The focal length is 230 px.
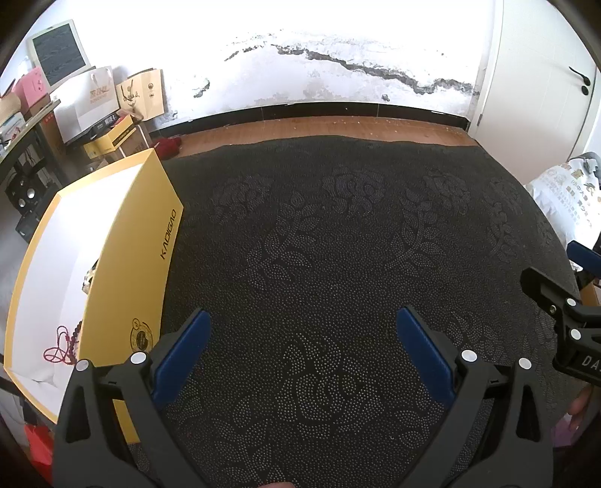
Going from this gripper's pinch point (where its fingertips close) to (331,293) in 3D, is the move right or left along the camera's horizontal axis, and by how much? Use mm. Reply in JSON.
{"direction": "right", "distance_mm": 29}

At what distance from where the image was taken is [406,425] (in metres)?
0.140

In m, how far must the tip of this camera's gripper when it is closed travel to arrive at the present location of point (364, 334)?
0.100

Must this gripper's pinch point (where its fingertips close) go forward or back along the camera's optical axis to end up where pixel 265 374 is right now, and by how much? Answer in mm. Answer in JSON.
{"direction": "forward", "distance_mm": 48}

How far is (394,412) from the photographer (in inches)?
5.89

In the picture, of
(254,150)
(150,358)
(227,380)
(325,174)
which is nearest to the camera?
(150,358)

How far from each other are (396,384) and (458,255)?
0.173 m

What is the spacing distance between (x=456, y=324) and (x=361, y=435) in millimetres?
145

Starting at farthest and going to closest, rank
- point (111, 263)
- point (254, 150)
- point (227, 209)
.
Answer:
point (254, 150) > point (227, 209) > point (111, 263)

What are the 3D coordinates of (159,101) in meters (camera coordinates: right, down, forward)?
(-0.906, -0.905, 1.050)

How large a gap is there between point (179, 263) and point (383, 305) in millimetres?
234

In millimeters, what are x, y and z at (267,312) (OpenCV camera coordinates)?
(-33, 66, 212)

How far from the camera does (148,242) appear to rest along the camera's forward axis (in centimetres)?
20.1

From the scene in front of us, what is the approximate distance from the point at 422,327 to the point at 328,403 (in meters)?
0.132

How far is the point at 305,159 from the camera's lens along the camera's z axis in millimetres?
349

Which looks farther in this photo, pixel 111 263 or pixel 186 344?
pixel 111 263

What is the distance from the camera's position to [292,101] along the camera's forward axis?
1.284 m

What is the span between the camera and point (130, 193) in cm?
17.3

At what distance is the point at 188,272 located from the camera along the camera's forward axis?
0.241 m

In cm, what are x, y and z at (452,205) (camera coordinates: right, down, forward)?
(22.5, -5.7, 28.5)

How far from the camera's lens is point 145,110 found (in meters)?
1.005

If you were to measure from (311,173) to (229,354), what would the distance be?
0.263 m

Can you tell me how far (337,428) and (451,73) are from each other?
190.4 cm

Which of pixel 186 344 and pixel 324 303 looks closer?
pixel 186 344

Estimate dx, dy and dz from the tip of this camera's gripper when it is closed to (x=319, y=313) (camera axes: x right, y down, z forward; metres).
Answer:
(0.018, 0.031, 0.080)

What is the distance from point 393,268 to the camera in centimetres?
23.4
